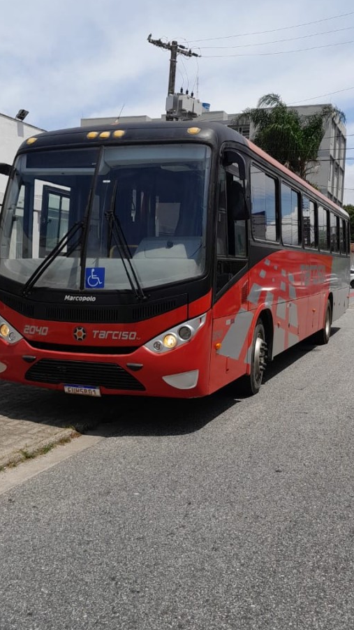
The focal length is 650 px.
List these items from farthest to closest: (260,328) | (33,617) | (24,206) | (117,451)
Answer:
(260,328)
(24,206)
(117,451)
(33,617)

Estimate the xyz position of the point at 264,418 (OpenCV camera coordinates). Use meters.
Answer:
(0.92, 1.09, 6.87)

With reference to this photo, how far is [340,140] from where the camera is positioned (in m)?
60.9

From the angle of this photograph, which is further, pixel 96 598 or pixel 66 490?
pixel 66 490

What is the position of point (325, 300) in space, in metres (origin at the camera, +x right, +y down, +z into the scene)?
(2.93, -0.28, 12.84)

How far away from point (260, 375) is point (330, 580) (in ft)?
15.3

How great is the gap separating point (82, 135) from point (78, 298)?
1.73 meters

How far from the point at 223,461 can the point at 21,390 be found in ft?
10.8

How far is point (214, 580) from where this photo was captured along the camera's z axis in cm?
336

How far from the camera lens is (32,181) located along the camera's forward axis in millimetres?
6770

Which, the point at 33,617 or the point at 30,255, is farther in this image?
the point at 30,255

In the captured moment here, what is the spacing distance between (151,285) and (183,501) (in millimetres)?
2155

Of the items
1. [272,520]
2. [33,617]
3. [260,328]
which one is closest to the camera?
[33,617]

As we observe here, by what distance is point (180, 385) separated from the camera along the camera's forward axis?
6.00 meters

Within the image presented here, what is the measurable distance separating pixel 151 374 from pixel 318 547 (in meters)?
2.54

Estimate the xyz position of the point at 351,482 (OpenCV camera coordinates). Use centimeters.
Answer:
(130, 124, 487)

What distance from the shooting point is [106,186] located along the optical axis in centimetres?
627

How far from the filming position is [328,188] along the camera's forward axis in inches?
2241

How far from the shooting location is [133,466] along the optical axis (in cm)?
520

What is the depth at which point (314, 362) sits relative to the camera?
1096 centimetres

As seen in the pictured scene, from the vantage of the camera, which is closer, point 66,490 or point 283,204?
point 66,490

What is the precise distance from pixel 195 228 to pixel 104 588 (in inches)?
142

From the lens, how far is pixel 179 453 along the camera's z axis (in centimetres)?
556
